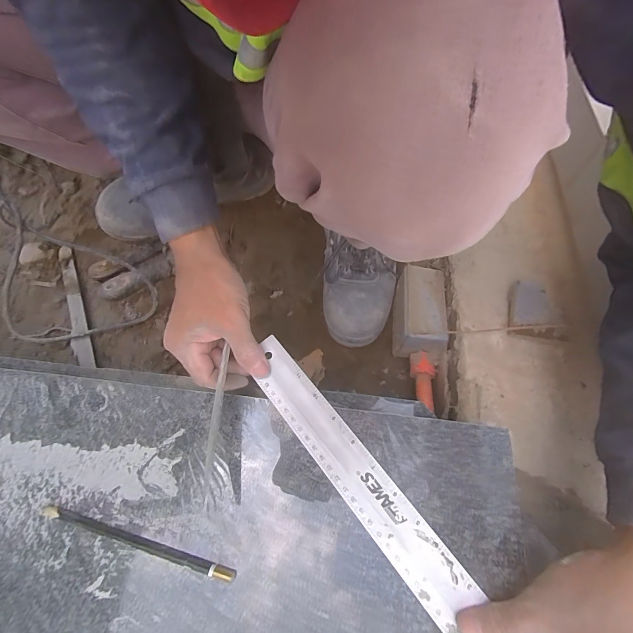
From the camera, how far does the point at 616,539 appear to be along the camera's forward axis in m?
0.203

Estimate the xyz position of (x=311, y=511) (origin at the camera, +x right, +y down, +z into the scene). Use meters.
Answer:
(-0.004, 0.157, 0.265)

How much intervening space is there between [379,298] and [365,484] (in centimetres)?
26.7

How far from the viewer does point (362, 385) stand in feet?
1.573

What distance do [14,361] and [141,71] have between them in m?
0.331

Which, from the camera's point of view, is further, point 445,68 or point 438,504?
point 438,504

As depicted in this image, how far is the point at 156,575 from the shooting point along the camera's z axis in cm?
24.9

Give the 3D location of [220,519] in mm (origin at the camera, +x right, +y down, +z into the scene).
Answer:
(-77, 162, 264)

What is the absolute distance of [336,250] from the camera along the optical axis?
0.480 m

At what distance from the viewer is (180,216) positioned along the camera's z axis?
0.270 m

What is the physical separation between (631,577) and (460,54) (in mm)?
278

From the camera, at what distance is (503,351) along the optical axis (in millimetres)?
394

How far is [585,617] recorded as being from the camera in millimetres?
192

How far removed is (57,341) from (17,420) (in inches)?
7.74

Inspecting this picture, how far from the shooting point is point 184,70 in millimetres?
263

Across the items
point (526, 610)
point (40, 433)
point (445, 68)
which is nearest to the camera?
point (445, 68)

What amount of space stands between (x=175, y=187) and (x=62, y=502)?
27.1 cm

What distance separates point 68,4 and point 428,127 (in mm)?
253

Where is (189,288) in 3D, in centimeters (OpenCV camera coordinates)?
(-10.8, -2.3, 28.1)

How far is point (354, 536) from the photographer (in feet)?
0.844

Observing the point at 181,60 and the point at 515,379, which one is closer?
the point at 181,60

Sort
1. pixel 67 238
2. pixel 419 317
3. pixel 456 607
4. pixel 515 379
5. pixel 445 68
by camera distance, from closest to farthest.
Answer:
pixel 445 68
pixel 456 607
pixel 515 379
pixel 419 317
pixel 67 238

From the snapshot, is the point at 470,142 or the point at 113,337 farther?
the point at 113,337
